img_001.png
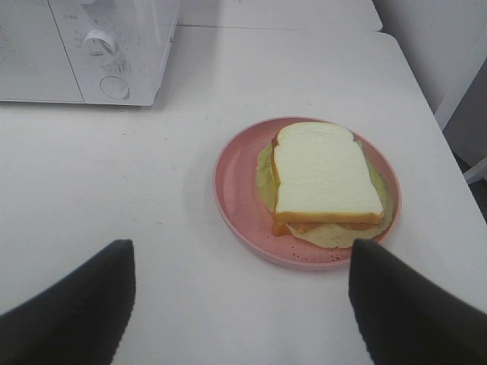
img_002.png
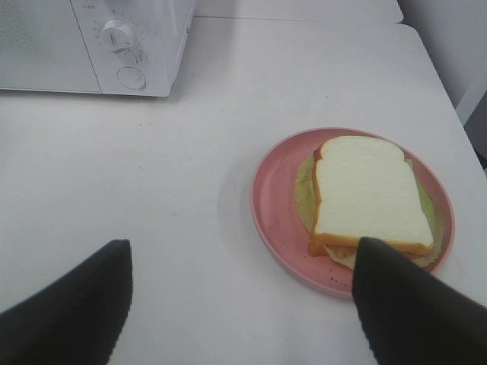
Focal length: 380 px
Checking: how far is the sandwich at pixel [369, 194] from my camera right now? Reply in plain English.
The camera sees the sandwich at pixel [369, 194] at a depth of 379 millimeters.
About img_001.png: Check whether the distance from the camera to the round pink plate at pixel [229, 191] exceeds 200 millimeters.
yes
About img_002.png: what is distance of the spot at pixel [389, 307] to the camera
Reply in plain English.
From where the picture was taken, the spot at pixel [389, 307] is about 98 millimeters away.
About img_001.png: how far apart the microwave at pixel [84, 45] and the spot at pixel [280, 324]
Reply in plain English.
From the microwave at pixel [84, 45] to the spot at pixel [280, 324] it is 363 millimeters.
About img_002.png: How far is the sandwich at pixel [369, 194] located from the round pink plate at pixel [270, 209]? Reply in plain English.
The distance of the sandwich at pixel [369, 194] from the round pink plate at pixel [270, 209] is about 106 millimeters.
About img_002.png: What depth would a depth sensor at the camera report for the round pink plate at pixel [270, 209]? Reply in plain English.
From the lens, the round pink plate at pixel [270, 209] is about 422 millimeters away.
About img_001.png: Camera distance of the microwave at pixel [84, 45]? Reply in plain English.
Along the camera's viewing axis, the microwave at pixel [84, 45] is 435 millimeters out.
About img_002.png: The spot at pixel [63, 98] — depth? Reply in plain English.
Measured from the camera, the spot at pixel [63, 98] is 543 millimeters away.
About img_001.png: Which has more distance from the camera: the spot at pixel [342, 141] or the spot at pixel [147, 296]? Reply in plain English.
Of the pair the spot at pixel [147, 296] and the spot at pixel [342, 141], the one farther out is the spot at pixel [342, 141].
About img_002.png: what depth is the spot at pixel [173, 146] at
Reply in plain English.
Relative to the camera, the spot at pixel [173, 146] sits at a depth of 486 millimeters.
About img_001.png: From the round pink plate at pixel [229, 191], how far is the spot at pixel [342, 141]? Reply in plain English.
A string stretched from the round pink plate at pixel [229, 191] to the spot at pixel [342, 141] would measure 143 millimeters.
